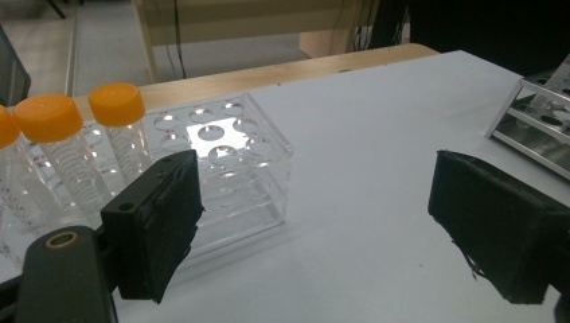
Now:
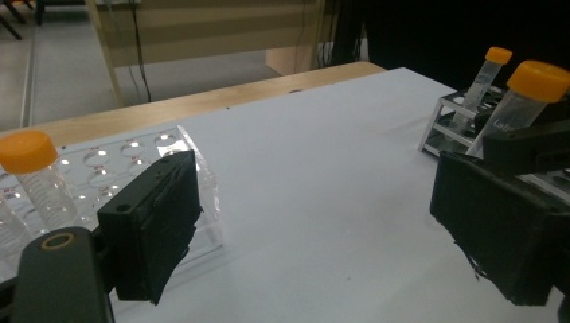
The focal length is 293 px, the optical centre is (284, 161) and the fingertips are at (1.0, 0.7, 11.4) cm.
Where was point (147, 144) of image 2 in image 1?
[213, 111]
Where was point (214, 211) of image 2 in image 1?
[283, 186]
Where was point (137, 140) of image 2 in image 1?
[204, 107]
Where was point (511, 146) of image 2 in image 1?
out of view
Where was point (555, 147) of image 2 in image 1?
out of view
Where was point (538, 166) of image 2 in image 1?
out of view
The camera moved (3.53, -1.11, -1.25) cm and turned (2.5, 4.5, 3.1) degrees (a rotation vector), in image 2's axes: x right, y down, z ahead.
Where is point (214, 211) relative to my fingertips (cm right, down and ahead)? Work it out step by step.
Match in image 1: (283, 186)
Lens distortion: small
Corrected for the turn = (283, 186) rotated by (-2.5, -4.5, -3.1) degrees = (262, 200)
Parallax in x = 262 - 214 = 48 px
Pixels from centre = 262 - 284 = -22 px
Depth = (focal length * move right - pixels from centre * move ahead) / parallax = (293 * 3.53 - (-22) * (-1.25)) / 48 = (1034.29 - 27.5) / 48 = 1006.79 / 48 = 21.0 cm
Right of the camera = (x - centre x) * depth / focal length = (214 - 284) * 21.0 / 293 = -5.0 cm
Down from the camera = (y - centre y) * depth / focal length = (211 - 161) * 21.0 / 293 = 3.6 cm
From the fingertips = (right, down, depth) - fingertips = (-5.0, 3.6, 21.0) - (1.0, 0.7, 11.4) = (-6.0, 2.9, 9.6) cm
Between the fingers? no
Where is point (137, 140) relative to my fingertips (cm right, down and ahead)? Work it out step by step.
Match in image 1: (204, 107)
Lens distortion: small
Corrected for the turn = (204, 107) rotated by (-2.5, -4.5, -3.1) degrees = (177, 124)
Parallax in x = 177 - 137 = 40 px
Pixels from centre = 177 - 284 = -107 px
Depth = (focal length * move right - pixels from centre * move ahead) / parallax = (293 * 3.53 - (-107) * (-1.25)) / 40 = (1034.29 - 133.75) / 40 = 900.54 / 40 = 22.5 cm
Right of the camera = (x - centre x) * depth / focal length = (137 - 284) * 22.5 / 293 = -11.3 cm
Down from the camera = (y - centre y) * depth / focal length = (140 - 161) * 22.5 / 293 = -1.6 cm
From the fingertips = (right, down, depth) - fingertips = (-11.3, -1.6, 22.5) - (1.0, 0.7, 11.4) = (-12.3, -2.3, 11.1) cm
Between the fingers? no
